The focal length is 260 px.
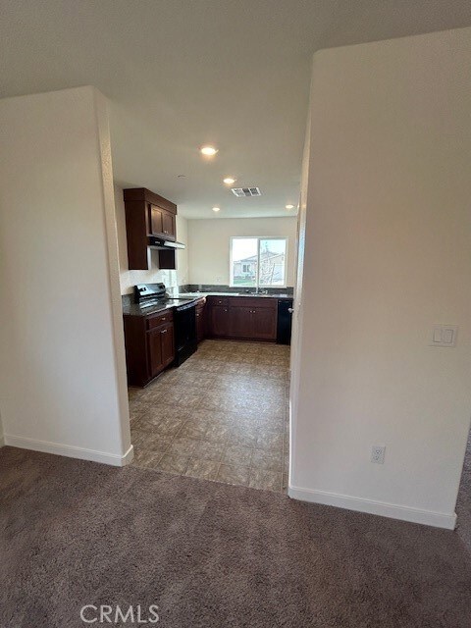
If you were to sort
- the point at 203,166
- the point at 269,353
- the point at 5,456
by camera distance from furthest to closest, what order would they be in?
the point at 269,353
the point at 203,166
the point at 5,456

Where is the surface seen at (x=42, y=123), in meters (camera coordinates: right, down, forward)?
(-1.24, -1.23, 1.67)

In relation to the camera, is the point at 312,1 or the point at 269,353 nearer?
the point at 312,1

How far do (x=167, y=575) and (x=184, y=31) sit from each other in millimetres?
2562

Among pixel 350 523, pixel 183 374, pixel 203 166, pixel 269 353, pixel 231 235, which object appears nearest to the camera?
pixel 350 523

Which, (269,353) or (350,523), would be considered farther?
(269,353)

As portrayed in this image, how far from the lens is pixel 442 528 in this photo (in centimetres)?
152

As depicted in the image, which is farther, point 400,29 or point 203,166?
point 203,166

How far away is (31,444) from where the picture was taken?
2129 millimetres

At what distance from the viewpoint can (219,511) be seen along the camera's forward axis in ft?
5.29

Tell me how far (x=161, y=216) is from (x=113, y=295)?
2561mm

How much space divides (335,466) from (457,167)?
69.2 inches

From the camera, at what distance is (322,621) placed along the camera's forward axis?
3.65 feet

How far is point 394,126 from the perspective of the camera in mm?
1276

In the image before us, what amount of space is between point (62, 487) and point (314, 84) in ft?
9.44

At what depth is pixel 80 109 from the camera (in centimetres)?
160

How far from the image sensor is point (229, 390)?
3250 millimetres

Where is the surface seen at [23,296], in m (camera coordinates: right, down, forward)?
(-1.56, -0.13, 1.91)

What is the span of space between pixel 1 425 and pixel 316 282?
2749 mm

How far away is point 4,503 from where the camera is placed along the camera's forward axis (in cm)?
166

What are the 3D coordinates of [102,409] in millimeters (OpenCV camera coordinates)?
(-987, 710, 1929)

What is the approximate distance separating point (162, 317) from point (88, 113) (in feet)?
7.37

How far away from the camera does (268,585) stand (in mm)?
1238
